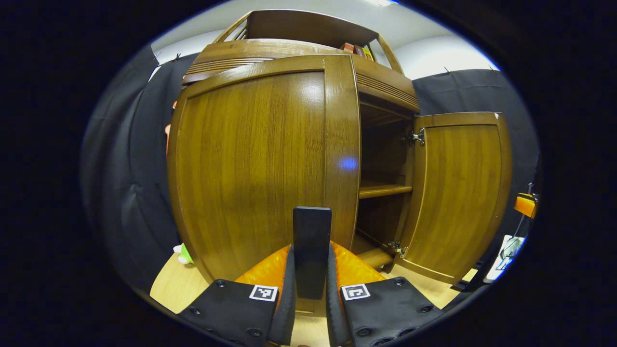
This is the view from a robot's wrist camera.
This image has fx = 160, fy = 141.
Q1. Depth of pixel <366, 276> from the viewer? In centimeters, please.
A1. roughly 7.0 cm

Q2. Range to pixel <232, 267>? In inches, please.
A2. roughly 7.9 in

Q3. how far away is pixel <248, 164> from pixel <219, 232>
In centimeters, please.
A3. roughly 13.0 cm

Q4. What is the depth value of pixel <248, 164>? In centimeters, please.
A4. roughly 17.2 cm

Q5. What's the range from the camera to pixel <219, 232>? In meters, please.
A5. roughly 0.189 m

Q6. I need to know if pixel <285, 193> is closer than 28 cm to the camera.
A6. yes

